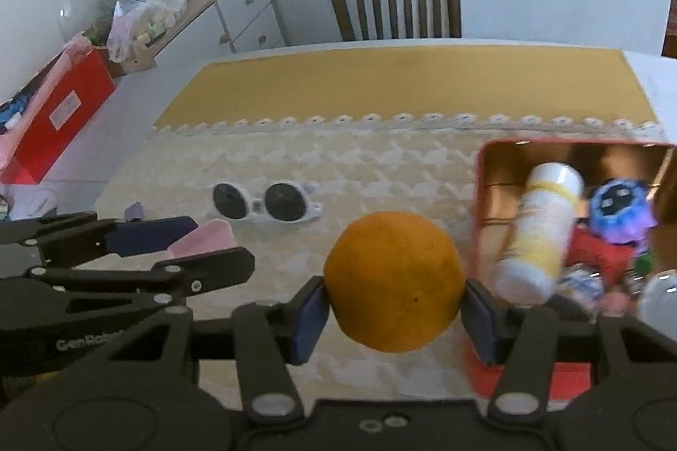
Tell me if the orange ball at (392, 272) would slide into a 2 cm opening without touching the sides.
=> Nope.
